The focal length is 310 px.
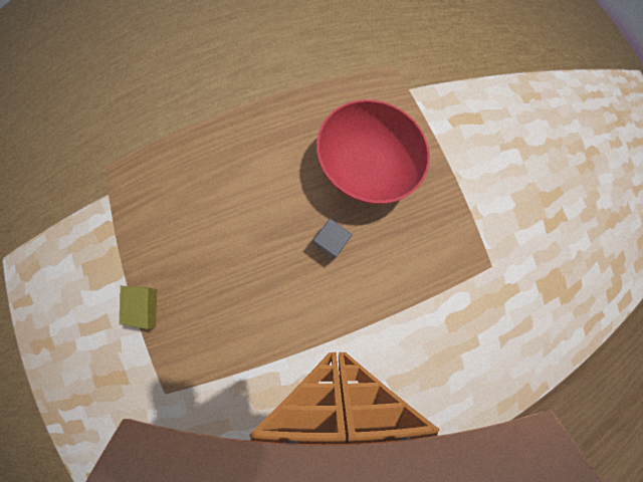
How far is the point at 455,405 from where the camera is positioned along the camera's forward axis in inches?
14.13

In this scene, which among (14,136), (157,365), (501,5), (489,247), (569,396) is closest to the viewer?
(157,365)

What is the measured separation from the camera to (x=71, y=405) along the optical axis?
326mm

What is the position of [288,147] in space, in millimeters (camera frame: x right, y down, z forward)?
(-44, -127, 401)

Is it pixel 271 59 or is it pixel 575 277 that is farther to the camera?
pixel 271 59

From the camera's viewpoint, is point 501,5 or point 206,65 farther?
point 501,5

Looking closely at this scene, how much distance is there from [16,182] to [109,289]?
6.065 feet

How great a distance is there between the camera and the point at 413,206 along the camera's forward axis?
397mm

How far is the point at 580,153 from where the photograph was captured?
437mm

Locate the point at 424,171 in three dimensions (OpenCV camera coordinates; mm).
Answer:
(124, -84, 350)

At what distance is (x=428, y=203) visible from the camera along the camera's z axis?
0.398 meters

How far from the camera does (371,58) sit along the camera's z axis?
1.402 meters

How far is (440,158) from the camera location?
16.16 inches

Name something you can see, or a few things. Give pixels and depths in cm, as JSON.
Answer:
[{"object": "block", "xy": [138, 306], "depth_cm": 33.2}, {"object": "cube", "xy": [332, 239], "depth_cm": 35.1}, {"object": "bowl", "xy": [373, 152], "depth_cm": 40.2}]

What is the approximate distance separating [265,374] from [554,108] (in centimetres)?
69.1

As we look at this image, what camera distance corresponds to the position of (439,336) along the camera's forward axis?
37.3 cm

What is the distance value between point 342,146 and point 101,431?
0.562m

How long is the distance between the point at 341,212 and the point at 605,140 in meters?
0.641
